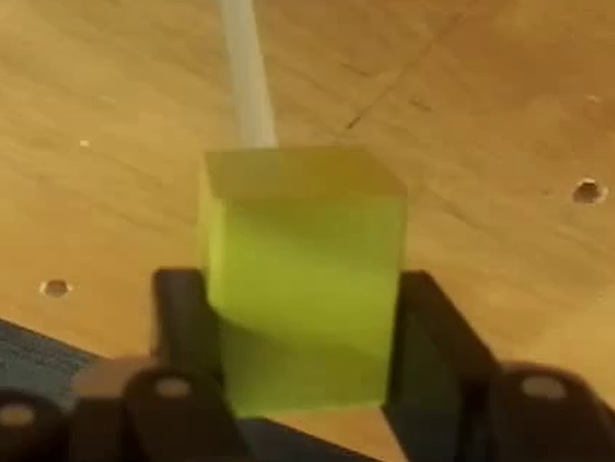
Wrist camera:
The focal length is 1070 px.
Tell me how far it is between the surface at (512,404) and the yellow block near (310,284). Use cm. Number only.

3

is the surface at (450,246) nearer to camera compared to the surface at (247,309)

No.

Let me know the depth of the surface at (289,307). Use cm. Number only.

16

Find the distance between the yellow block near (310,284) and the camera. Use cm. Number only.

15

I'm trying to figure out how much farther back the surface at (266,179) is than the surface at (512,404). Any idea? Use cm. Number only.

3

